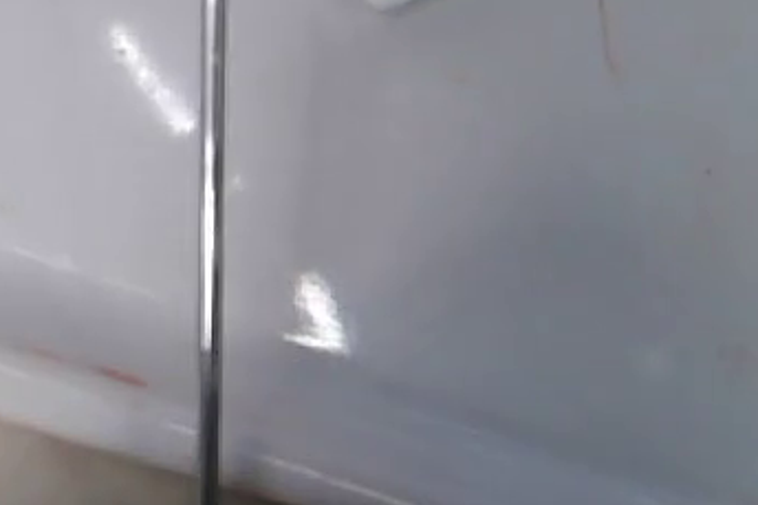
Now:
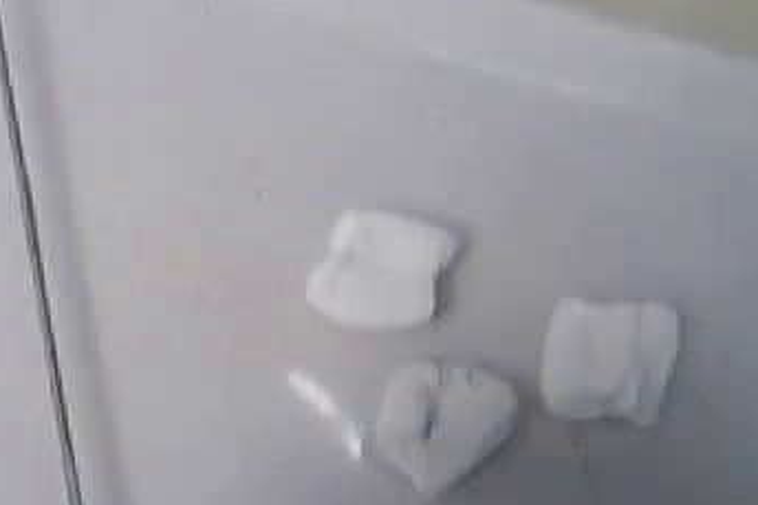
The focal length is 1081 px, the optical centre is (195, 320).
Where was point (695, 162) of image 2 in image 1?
out of view
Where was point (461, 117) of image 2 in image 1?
out of view
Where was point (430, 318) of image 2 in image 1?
out of view
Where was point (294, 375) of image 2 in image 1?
out of view
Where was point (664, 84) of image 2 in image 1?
out of view
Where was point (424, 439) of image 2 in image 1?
out of view
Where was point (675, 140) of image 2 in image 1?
out of view
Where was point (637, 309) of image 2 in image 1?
out of view
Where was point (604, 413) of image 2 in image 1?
out of view
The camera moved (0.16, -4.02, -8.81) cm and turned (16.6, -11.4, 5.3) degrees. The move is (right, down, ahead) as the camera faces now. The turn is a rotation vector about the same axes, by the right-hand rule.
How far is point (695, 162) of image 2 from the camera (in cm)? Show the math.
Same point in image 1: out of view, so can't triangulate
Depth: about 27.5 cm
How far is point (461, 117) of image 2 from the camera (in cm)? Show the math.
Same point in image 1: out of view, so can't triangulate
Depth: about 27.3 cm
